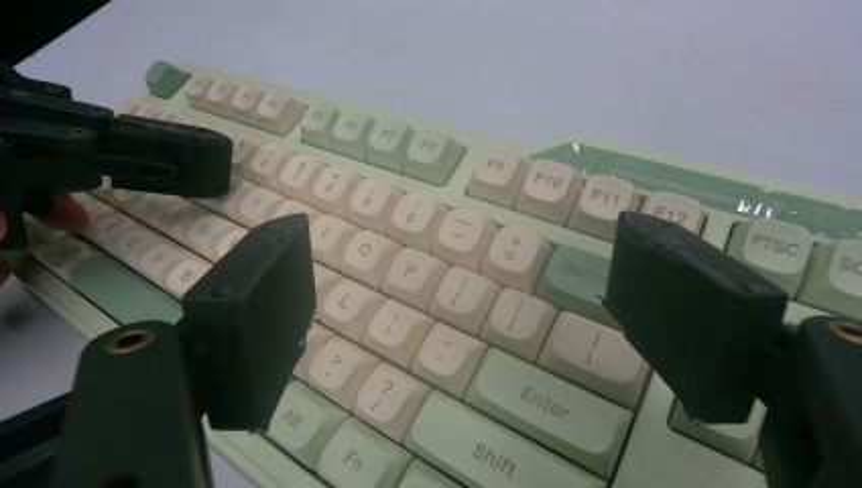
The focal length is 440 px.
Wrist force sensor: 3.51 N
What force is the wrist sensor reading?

The wrist force sensor reads 3.51 N.

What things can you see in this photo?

I can see a green and cream keyboard on a pale surface, black gripper jaws, another black gripper part at the left, and part of someone's fingers.

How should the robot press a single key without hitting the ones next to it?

It should close its jaws, line the tip up over the middle of the key, and push straight down gently.

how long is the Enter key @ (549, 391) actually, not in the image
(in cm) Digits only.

4

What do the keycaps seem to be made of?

Matte plastic

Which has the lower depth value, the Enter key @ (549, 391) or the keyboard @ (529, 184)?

Enter key

